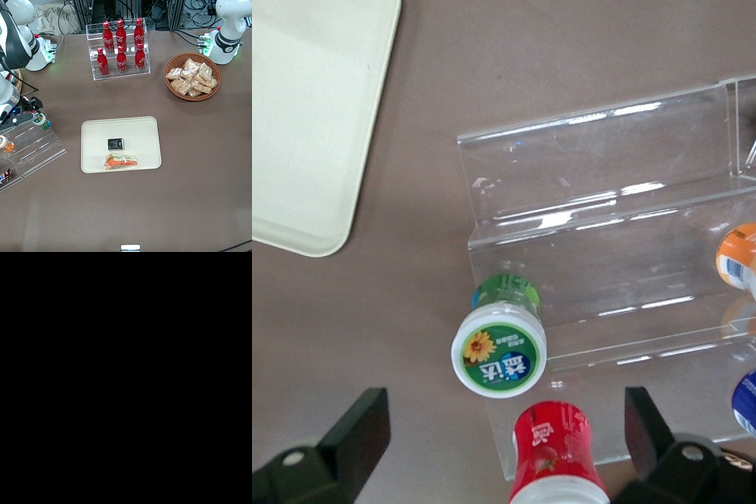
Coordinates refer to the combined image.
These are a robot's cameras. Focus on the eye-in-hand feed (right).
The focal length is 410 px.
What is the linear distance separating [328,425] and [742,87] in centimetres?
53.6

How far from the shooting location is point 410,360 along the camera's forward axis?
42.9 centimetres

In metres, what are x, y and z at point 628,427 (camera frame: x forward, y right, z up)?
(0.130, 0.041, -0.058)

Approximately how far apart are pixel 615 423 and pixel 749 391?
3.45 inches

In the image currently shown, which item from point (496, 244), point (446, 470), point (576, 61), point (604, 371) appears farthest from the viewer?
point (446, 470)

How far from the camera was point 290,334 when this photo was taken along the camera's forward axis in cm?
42.9

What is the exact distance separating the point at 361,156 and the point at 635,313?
0.303 meters

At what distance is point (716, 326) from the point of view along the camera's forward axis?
39.8 cm

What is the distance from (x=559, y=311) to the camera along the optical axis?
0.405 metres

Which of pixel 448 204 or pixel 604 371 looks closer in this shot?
pixel 604 371

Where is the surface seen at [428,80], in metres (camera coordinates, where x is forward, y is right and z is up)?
(0.362, -0.066, 0.151)

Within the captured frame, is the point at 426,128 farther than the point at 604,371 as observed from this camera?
Yes

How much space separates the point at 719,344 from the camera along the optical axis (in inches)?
9.86

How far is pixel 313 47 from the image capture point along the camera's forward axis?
359mm

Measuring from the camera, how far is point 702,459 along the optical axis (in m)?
0.089

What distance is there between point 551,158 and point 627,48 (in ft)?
0.374

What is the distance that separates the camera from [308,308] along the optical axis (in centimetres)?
42.1
